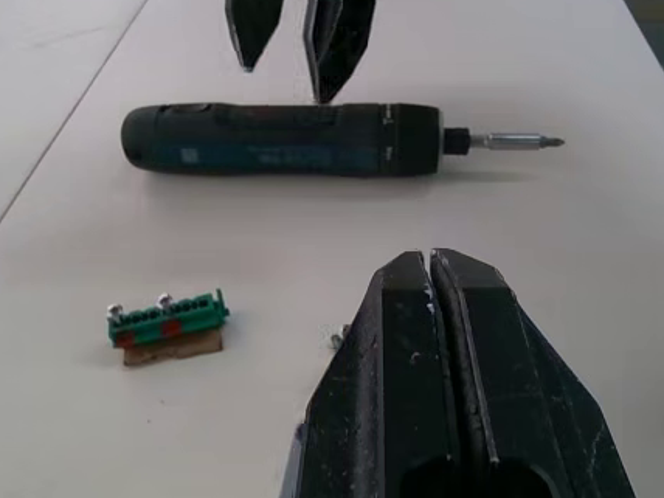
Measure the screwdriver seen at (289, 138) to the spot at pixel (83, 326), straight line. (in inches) 5.3 in
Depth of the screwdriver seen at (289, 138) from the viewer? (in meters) 0.319 m
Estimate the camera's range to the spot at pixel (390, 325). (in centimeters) 7.1 cm
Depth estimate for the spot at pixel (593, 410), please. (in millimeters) 64 mm
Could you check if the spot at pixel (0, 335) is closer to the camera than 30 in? yes
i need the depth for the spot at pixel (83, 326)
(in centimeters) 28.0 cm
